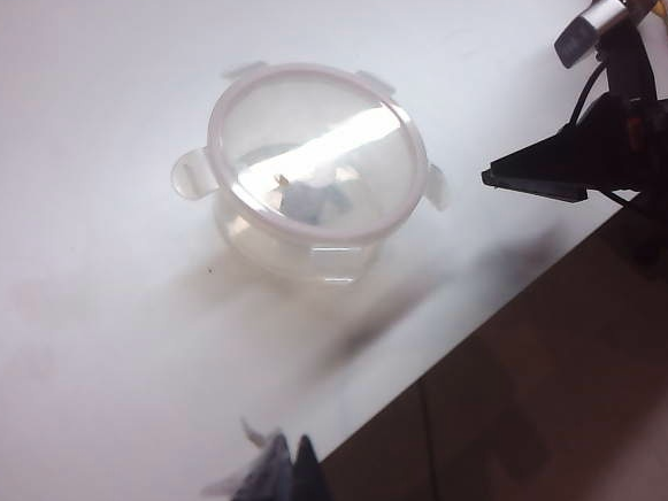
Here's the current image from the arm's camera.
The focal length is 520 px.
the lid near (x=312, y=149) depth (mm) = 387
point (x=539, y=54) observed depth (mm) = 621
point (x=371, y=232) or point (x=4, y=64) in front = point (x=371, y=232)
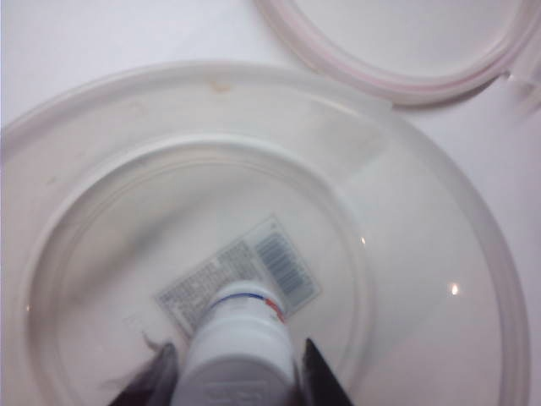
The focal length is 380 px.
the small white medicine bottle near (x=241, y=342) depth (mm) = 95
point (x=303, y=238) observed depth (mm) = 164
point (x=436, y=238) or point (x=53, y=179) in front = point (x=53, y=179)
